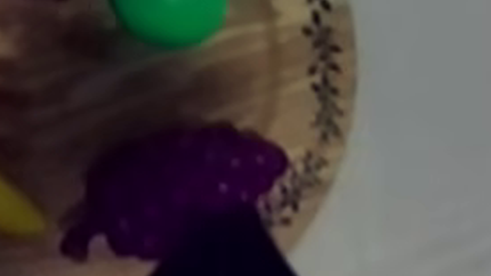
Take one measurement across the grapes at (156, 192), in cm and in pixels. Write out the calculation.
Physical size ≈ 12.3 cm
Opposite edges: (61, 248), (256, 135)
Size in pixels = sqrt((256 - 61)^2 + (248 - 135)^2) = 225 px
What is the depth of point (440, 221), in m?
0.45
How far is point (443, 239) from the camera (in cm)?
45.2
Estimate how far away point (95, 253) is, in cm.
36.3
